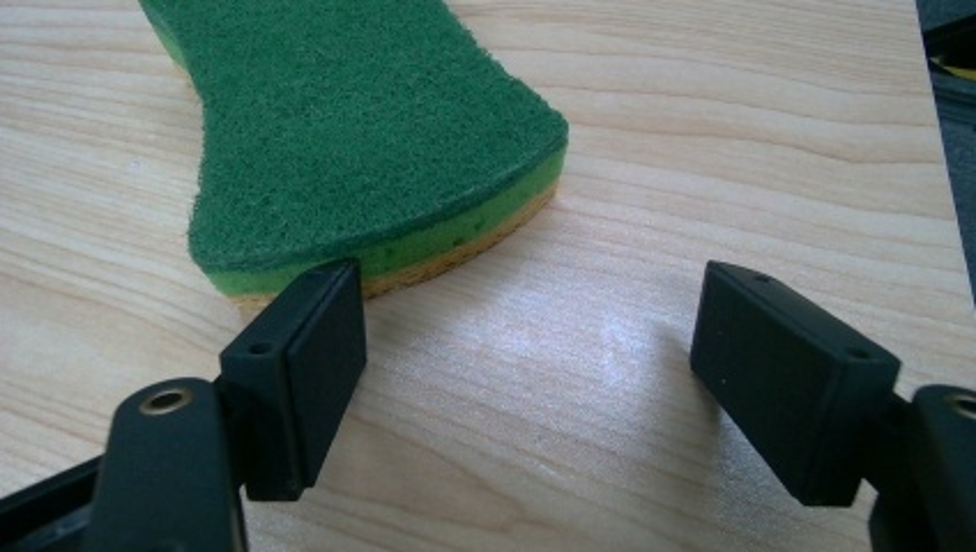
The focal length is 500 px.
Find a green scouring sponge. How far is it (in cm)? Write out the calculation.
Location: (385, 148)
Opposite edges: (203, 152), (563, 120)
Apparent size = √((563 - 203)² + (152 - 120)²) = 361 px
Real size ≈ 7.3 cm
Distance from the camera = focal length × real size / apparent size = 500 × 7.3 / 361 = 10.1 cm
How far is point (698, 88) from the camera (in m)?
0.147
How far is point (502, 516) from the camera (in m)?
0.092
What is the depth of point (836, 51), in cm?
15.5
